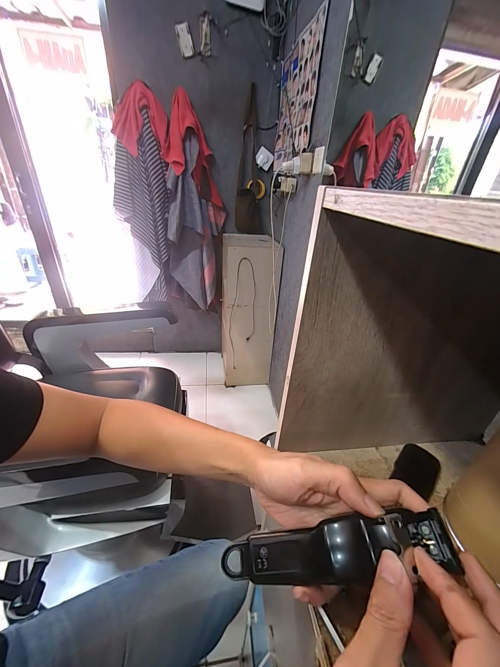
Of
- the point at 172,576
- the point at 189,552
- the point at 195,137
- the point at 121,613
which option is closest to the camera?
the point at 121,613

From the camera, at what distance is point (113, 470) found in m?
0.42

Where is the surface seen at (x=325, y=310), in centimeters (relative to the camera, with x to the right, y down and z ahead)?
(6.8, -2.1, 23.7)

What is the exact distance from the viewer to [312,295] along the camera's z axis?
0.23m

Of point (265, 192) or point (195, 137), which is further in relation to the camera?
point (265, 192)

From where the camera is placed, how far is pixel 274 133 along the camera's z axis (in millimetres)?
1498

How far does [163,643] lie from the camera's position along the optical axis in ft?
1.35

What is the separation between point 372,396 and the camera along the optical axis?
0.30 m

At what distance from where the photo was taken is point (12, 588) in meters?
0.49

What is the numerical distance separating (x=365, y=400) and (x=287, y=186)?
116.8 cm

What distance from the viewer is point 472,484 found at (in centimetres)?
24.5

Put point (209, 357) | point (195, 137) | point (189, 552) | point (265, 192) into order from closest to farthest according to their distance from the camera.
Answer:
point (189, 552), point (195, 137), point (265, 192), point (209, 357)

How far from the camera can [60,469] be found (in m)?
0.40

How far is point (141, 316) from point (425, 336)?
838mm

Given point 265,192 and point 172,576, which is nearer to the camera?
point 172,576

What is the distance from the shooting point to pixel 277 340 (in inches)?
62.62

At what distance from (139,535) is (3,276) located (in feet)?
5.36

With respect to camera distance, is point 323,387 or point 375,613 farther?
point 323,387

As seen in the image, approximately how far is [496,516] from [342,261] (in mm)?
256

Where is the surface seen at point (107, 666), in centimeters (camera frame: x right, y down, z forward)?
(-19.4, 45.3, 35.8)

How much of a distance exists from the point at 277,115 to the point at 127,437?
170.1 cm

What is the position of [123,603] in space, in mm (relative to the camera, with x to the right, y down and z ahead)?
(-203, 435, 423)

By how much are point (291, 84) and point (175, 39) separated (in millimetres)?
560
